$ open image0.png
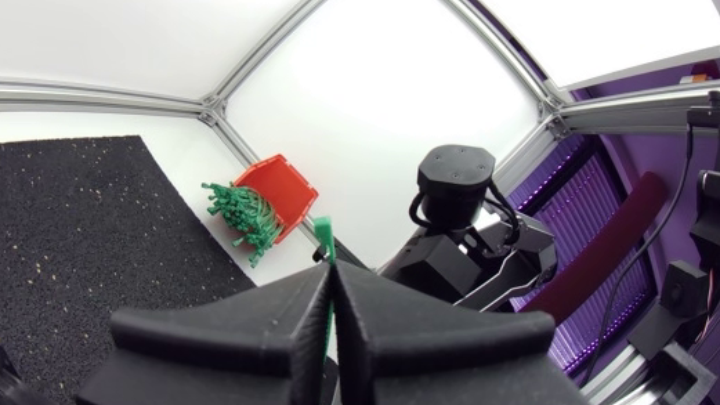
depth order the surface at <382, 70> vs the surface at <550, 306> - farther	the surface at <550, 306>
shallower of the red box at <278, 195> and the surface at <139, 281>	the surface at <139, 281>
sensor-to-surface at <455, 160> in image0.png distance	24.5 centimetres
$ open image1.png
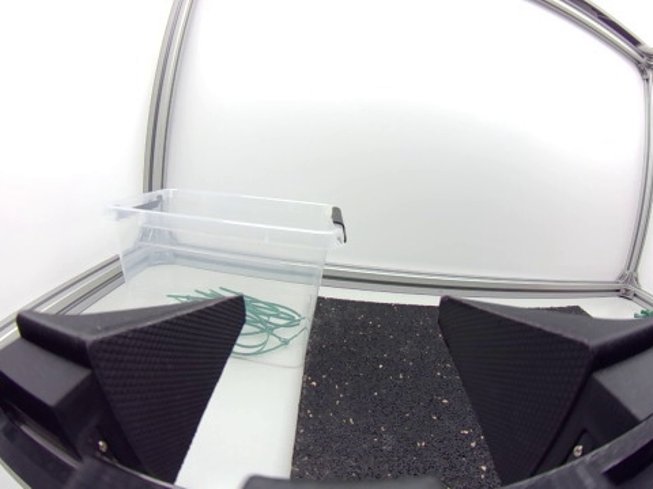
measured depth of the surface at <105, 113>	39.0 centimetres
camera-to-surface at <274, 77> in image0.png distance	82.4 centimetres
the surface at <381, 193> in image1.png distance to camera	60.6 centimetres
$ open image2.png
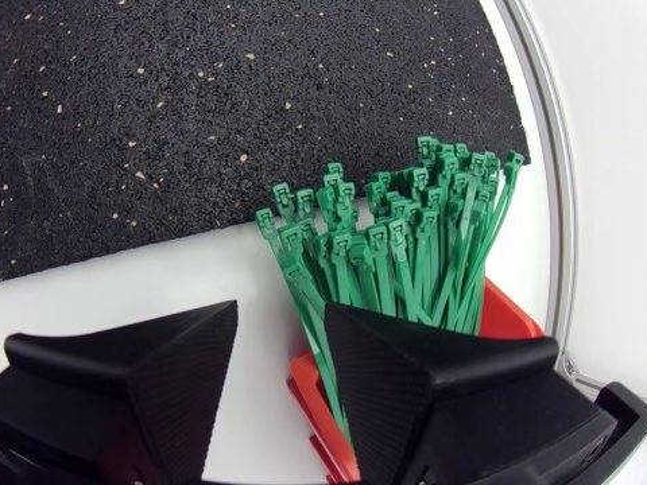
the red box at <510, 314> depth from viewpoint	16.8 centimetres
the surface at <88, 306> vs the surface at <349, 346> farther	the surface at <88, 306>
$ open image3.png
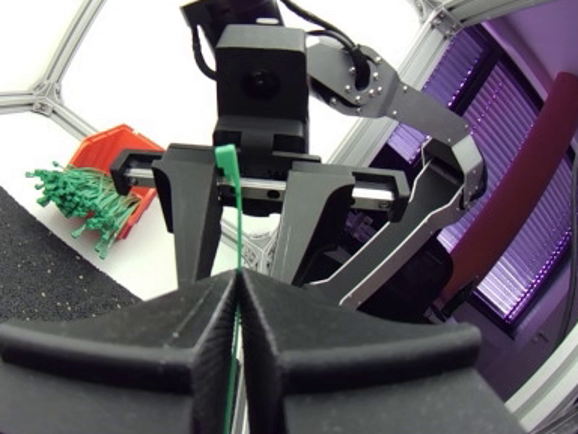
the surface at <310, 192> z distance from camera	14.8 centimetres
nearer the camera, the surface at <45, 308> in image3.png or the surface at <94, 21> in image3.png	the surface at <45, 308> in image3.png
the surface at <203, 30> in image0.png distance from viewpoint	56.5 centimetres
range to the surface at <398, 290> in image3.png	141.2 centimetres
